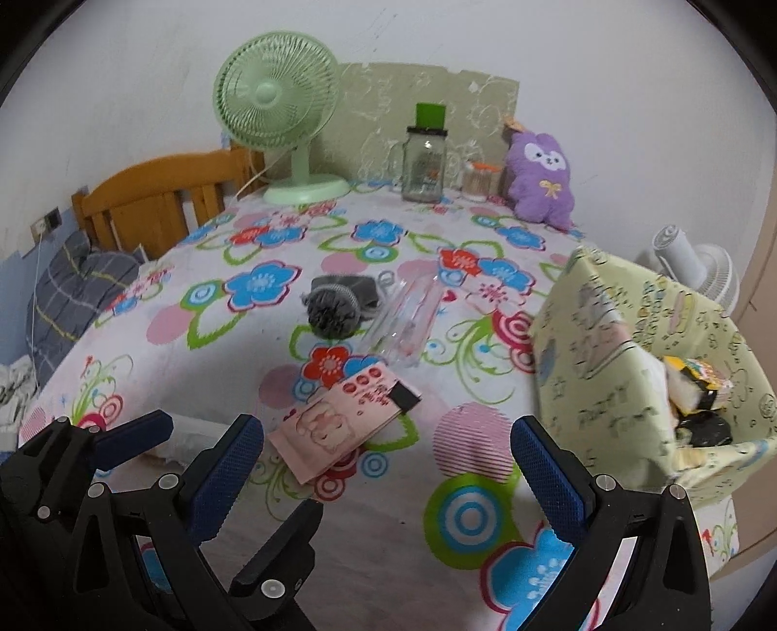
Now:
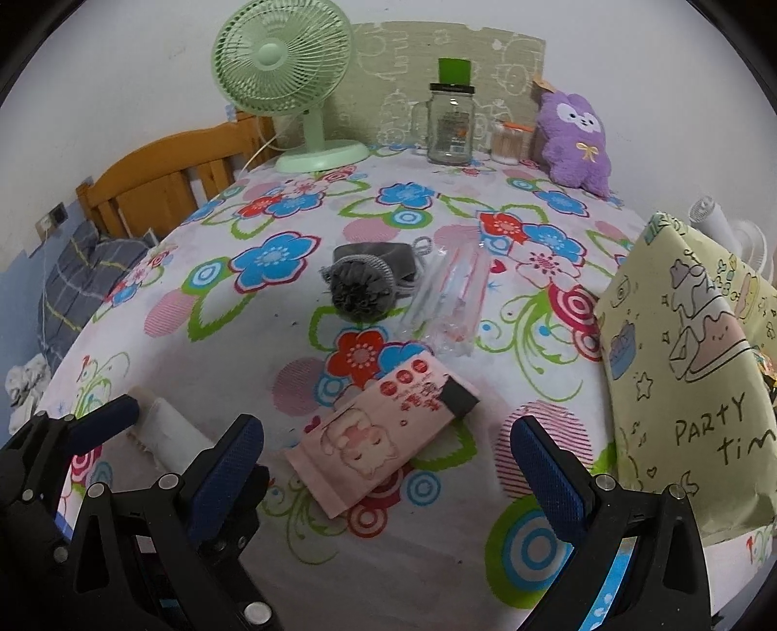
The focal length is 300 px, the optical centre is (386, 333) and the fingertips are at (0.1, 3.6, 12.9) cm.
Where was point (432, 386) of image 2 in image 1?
[383, 387]
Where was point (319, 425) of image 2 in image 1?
[295, 414]
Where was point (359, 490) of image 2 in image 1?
[324, 462]
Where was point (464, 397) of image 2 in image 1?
[409, 397]
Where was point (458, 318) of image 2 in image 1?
[406, 337]
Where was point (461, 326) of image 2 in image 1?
[409, 343]
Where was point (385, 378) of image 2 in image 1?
[347, 381]
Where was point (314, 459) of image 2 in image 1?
[290, 439]
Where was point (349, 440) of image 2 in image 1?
[318, 424]
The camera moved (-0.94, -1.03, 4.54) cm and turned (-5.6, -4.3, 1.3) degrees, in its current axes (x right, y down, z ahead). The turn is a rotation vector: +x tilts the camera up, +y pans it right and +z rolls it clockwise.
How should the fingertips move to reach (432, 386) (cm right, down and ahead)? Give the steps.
Match in image 1: (383, 387)
Lens distortion: small
Without the rotation = (383, 387) rotated by (5.6, 4.3, -1.3) degrees = (406, 357)
Disparity in y = 357 - 386 = -29 px
Pixels from centre = 357 - 333 = 24 px
Depth = (focal length × move down - pixels from centre × move ahead) / disparity = (300 × (-1.03) - 24 × 4.54) / (-29) = (-309 - 108.96) / (-29) = -417.96 / (-29) = 14.4 cm
Right of the camera = (x - centre x) × depth / focal length = (432 - 386) × 14.4 / 300 = 2.2 cm
Down from the camera = (y - centre y) × depth / focal length = (386 - 333) × 14.4 / 300 = 2.5 cm
Offset = (right, down, depth) - fingertips = (2.2, 2.5, 14.4) - (0.1, 3.6, 12.9) = (2.1, -1.1, 1.5) cm
Between the fingers? no
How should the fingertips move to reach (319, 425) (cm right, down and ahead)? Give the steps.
Match in image 1: (295, 414)
Lens distortion: small
Without the rotation = (295, 414) rotated by (5.6, 4.3, -1.3) degrees = (322, 384)
Disparity in y = 384 - 425 = -41 px
Pixels from centre = 384 - 333 = 51 px
Depth = (focal length × move down - pixels from centre × move ahead) / disparity = (300 × (-1.03) - 51 × 4.54) / (-41) = (-309 - 231.54) / (-41) = -540.54 / (-41) = 13.2 cm
Right of the camera ≈ -3.1 cm
Down from the camera ≈ 4.3 cm
Offset = (right, down, depth) - fingertips = (-3.1, 4.3, 13.2) - (0.1, 3.6, 12.9) = (-3.2, 0.7, 0.3) cm
Between the fingers? maybe
